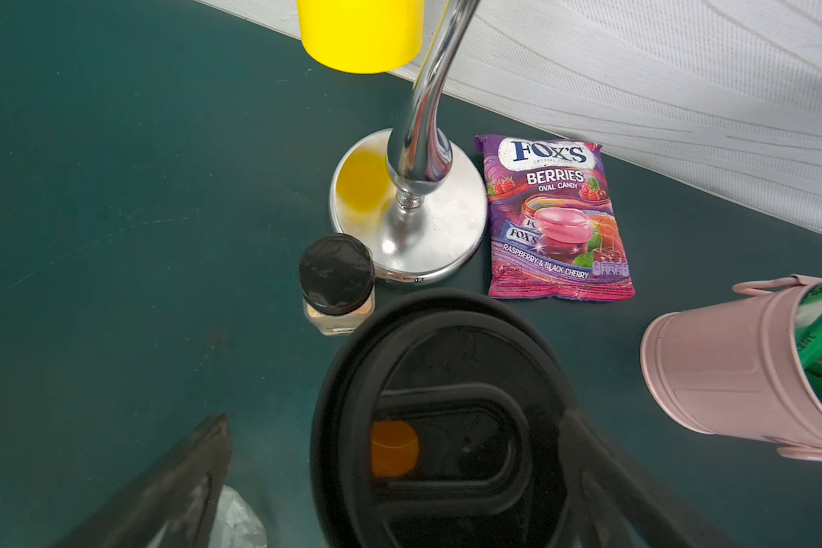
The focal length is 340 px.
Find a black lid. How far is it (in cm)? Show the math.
Location: (336, 266)
Endpoints: (328, 235), (344, 314)
Size in pixels = sqrt((344 - 328)^2 + (314 - 235)^2) = 81 px
Physical size: about 4.3 cm
Depth = focal length * physical size / size in pixels = 340 * 4.3 / 81 = 18.0 cm
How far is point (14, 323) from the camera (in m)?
0.260
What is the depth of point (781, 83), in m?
0.273
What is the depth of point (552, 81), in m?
0.336
